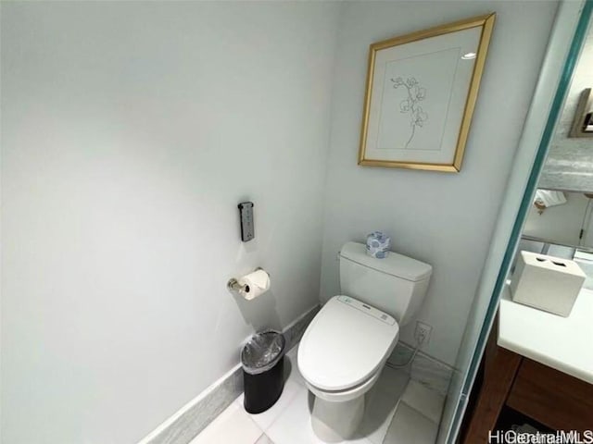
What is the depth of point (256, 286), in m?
1.069
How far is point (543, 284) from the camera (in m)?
0.787
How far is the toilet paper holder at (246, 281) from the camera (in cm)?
108.5
